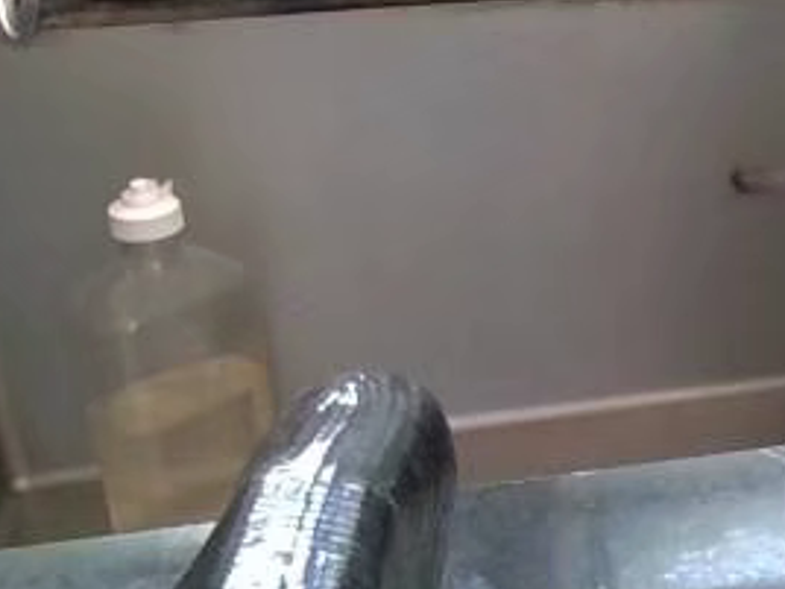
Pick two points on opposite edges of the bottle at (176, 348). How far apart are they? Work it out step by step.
Actual size ≈ 6.9 cm
Endpoints: (102, 359), (264, 337)
Size in pixels = sqrt((264 - 102)^2 + (359 - 337)^2) = 163 px
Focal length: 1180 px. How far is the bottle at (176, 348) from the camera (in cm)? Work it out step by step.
Depth = focal length * actual size / size in pixels = 1180 * 6.9 / 163 = 50.0 cm
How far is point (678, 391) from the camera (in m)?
0.635
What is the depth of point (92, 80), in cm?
50.6
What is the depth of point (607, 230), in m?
0.589
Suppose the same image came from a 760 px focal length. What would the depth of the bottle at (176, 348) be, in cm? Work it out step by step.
Depth = focal length * actual size / size in pixels = 760 * 6.9 / 163 = 32.2 cm
